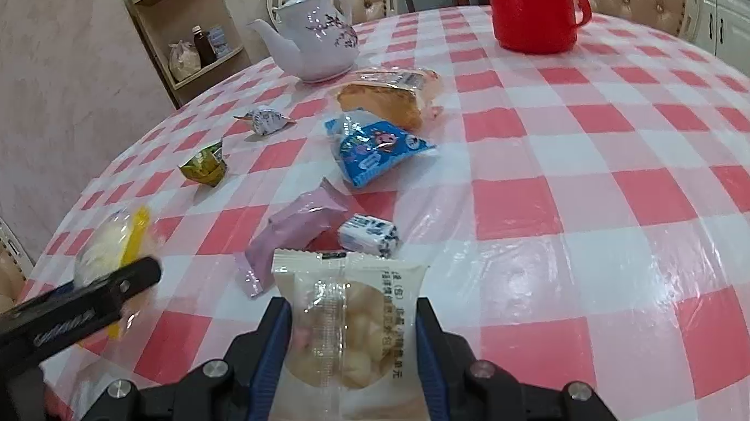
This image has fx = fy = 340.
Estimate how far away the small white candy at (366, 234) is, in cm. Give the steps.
Physical span ≈ 3.9 cm
Endpoints: (337, 230), (399, 240)
Span in pixels = √((399 - 337)² + (240 - 230)²) = 63 px
Depth = focal length × physical span / span in pixels = 340 × 3.9 / 63 = 21.0 cm
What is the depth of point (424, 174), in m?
0.260
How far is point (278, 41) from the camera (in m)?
0.454
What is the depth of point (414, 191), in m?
0.249
